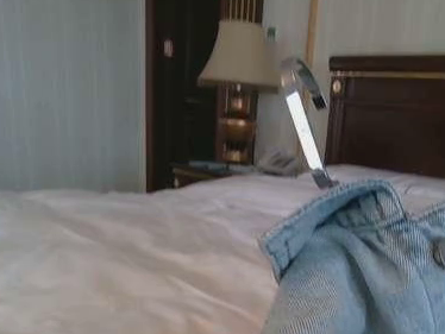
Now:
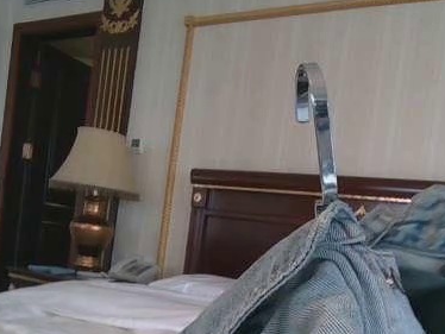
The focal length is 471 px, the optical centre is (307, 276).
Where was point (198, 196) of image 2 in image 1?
[337, 85]
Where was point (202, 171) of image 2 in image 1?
[341, 59]
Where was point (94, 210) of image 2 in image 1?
[238, 106]
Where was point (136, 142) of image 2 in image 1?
[271, 30]
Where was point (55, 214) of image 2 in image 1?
[191, 109]
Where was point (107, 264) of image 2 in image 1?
[251, 157]
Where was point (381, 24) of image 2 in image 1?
out of view
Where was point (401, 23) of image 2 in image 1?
out of view
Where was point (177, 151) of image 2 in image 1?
[314, 38]
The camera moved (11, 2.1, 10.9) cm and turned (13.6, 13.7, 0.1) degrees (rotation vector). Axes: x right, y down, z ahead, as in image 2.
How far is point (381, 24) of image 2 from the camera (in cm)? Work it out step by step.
Same point in image 1: out of view, so can't triangulate
Depth: about 196.2 cm
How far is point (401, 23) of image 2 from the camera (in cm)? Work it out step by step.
Same point in image 1: out of view, so can't triangulate
Depth: about 192.8 cm
